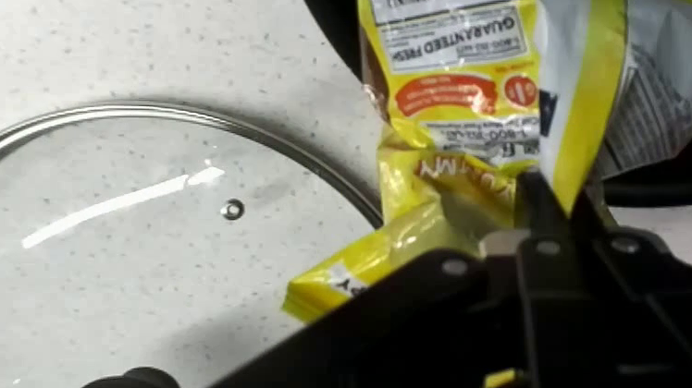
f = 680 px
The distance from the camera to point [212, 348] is 38.8 centimetres.
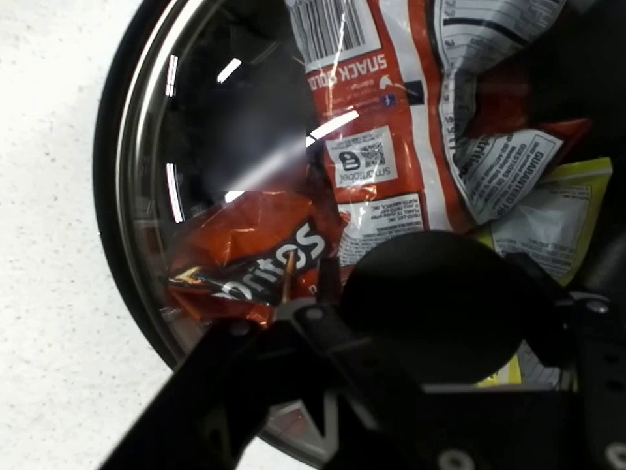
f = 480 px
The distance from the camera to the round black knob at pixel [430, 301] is 14.7 centimetres.
